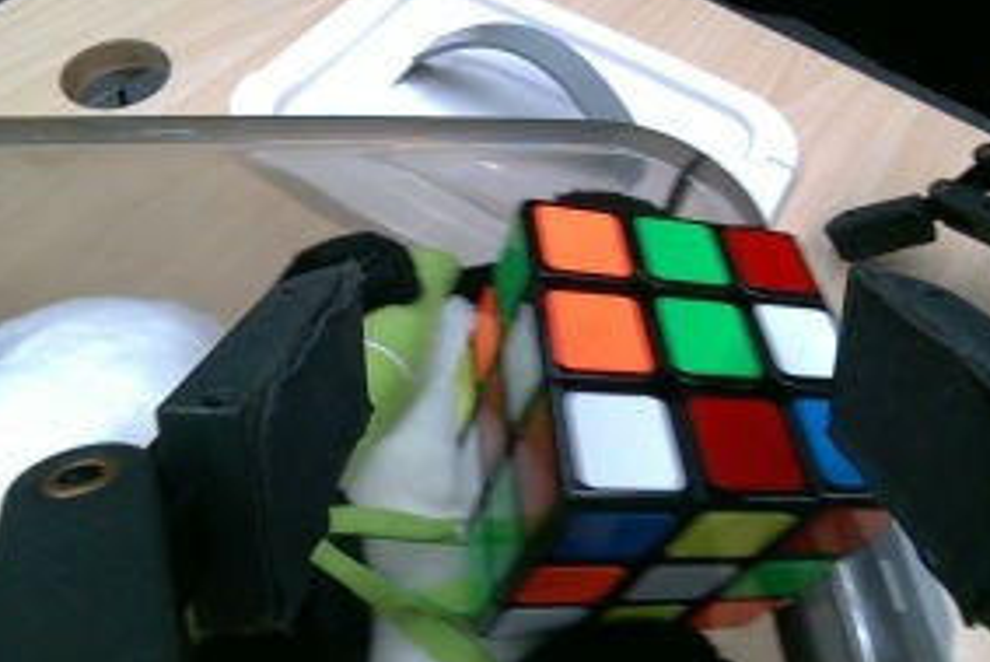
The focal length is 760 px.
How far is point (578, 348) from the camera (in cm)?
12.9
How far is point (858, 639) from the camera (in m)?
0.133
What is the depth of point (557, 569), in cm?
12.4
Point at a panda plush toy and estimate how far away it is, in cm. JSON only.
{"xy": [40, 383], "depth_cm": 14.8}
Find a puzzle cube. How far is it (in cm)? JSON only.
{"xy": [676, 502], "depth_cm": 11.5}
